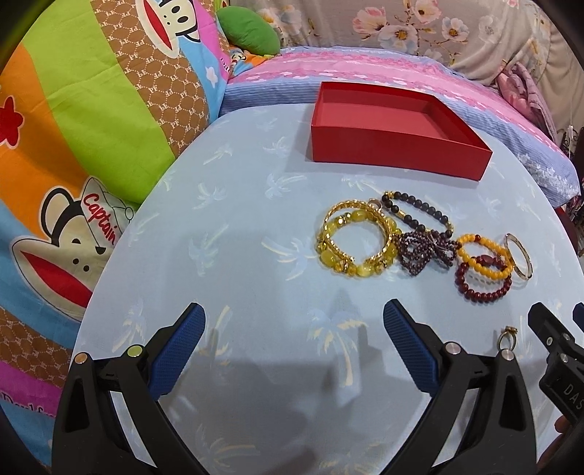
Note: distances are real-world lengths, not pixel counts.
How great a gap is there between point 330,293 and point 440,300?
9.0cm

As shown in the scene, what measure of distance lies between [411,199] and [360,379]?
0.17m

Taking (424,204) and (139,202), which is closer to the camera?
(424,204)

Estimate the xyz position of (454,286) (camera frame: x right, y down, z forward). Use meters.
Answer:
(0.135, 0.041, 0.149)

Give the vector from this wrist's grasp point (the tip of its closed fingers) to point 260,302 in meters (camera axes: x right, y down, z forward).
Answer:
(-0.024, 0.014, 0.030)

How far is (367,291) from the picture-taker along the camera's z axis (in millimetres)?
158

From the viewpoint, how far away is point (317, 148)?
0.814 ft

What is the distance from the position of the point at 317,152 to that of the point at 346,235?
0.12 meters

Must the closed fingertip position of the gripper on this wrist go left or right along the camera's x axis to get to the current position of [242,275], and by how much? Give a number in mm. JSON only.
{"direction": "left", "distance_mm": 40}

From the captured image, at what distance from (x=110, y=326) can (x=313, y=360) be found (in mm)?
188

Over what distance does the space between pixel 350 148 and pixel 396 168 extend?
0.210ft

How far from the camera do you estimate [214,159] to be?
29.4 centimetres

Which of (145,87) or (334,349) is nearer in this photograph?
(334,349)

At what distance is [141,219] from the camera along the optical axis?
23.3 cm

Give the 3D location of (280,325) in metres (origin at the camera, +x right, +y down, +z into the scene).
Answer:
(-0.008, 0.062, 0.149)

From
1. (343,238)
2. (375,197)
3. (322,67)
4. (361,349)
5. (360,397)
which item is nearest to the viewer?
(360,397)

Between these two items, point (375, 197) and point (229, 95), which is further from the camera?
point (229, 95)

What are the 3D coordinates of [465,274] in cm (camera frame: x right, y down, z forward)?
(15.2, 3.3, 15.3)

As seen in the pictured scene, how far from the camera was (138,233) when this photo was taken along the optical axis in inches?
8.58

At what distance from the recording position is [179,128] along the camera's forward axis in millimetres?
318

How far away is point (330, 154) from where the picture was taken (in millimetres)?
250

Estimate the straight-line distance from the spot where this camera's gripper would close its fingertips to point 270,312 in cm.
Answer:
3.5

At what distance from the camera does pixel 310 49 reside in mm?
832

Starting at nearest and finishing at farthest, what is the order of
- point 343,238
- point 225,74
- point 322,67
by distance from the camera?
1. point 343,238
2. point 225,74
3. point 322,67

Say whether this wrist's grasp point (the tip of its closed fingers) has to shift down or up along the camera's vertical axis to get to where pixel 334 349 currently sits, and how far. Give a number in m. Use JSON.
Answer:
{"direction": "down", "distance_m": 0.040}

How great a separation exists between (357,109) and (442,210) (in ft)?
0.92

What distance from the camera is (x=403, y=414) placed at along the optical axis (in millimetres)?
98
